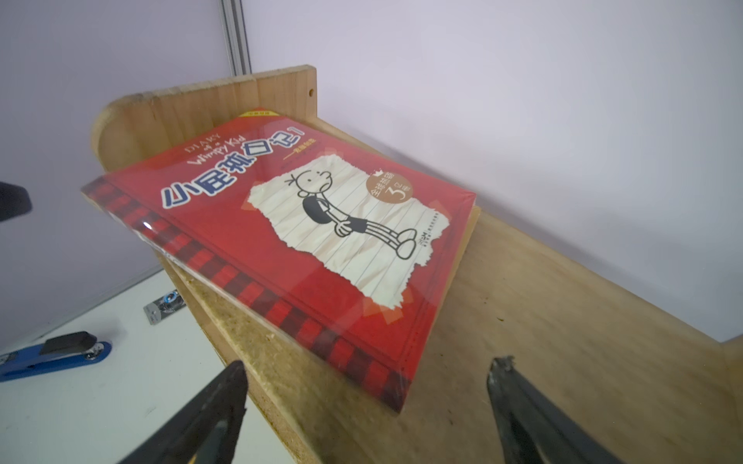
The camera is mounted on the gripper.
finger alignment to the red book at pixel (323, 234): left by 1.0 inches and up by 0.7 inches
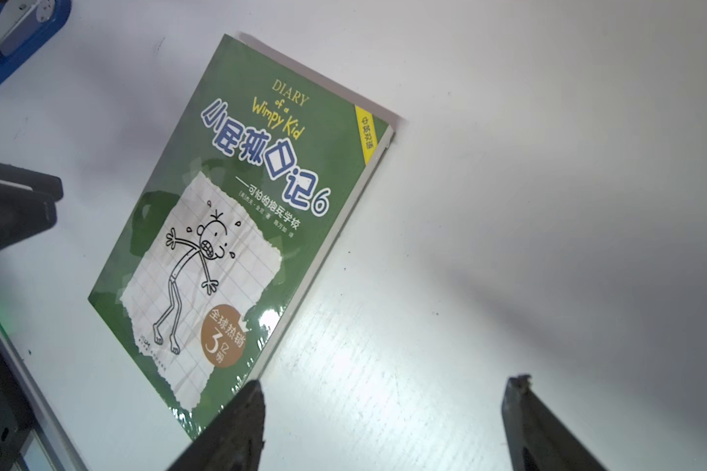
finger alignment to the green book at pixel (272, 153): left by 2.8 inches and up by 1.0 inches
